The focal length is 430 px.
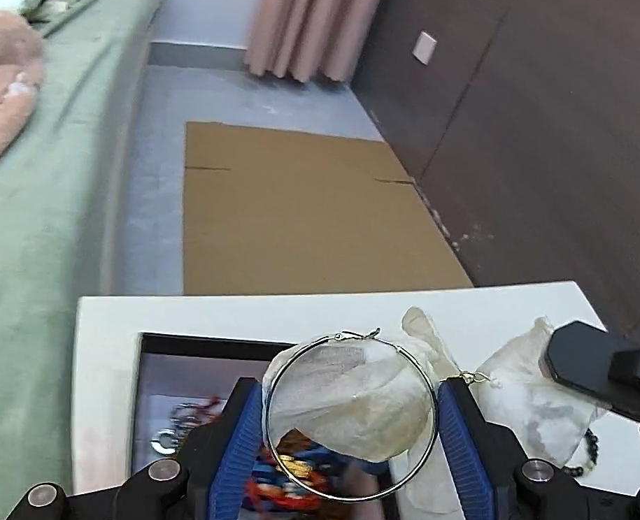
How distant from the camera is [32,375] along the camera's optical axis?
196 millimetres

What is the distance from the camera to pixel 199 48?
1436mm

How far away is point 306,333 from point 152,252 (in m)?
0.667

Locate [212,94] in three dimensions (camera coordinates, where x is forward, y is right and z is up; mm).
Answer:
(1371, -371, 568)

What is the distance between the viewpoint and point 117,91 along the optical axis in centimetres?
50.1

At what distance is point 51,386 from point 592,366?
0.825 ft

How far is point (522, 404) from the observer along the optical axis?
0.370 ft

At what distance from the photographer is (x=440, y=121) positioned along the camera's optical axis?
1145 mm

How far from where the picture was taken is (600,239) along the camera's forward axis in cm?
68.4

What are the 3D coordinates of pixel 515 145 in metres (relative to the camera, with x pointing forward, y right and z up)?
(0.887, 0.440, 0.266)

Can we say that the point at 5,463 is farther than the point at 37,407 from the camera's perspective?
No

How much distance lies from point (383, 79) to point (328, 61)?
237 mm

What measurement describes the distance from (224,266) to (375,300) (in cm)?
61.3

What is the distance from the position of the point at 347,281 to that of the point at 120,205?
50.3cm

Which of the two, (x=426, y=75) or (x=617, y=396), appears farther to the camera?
(x=426, y=75)

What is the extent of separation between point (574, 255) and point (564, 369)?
2.530ft

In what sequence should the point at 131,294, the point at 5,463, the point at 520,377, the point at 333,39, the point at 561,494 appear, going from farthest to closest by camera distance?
the point at 333,39 > the point at 131,294 > the point at 5,463 > the point at 520,377 > the point at 561,494

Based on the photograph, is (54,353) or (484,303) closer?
(54,353)

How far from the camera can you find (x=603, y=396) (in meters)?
0.097

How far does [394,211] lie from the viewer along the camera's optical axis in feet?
3.789

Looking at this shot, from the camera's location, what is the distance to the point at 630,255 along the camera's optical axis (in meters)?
0.620

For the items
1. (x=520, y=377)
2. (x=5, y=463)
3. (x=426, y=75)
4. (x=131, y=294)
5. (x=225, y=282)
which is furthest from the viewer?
(x=426, y=75)

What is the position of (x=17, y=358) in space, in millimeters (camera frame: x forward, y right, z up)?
(198, -175, -54)
